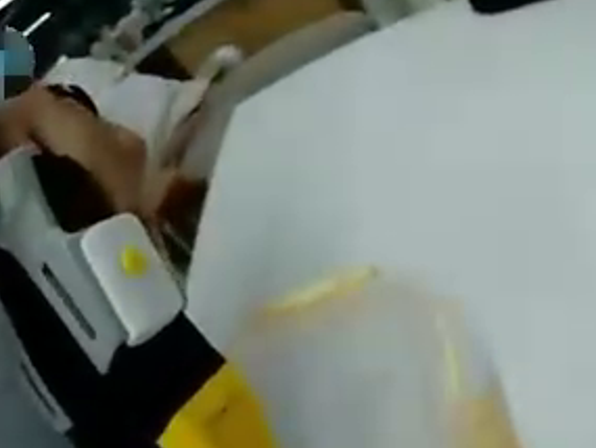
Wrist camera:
Operator: How far is the spot at pixel (427, 379) from where the picture was taken (centimeters)?
Robot: 19.0
Operator: Report the depth value at the spot at pixel (344, 218). Give it in centimeters.
Robot: 29.4
Operator: what's the real distance the spot at pixel (364, 239) to the spot at pixel (385, 61)
Give it in centimeters.
Robot: 22.2
Operator: The spot at pixel (241, 199) vs the spot at pixel (364, 239): how much deeper into the scene is the first (centimeters)?
Robot: 12.3
Operator: Is the camera more than 20 cm away from the spot at pixel (385, 61)?
Robot: Yep
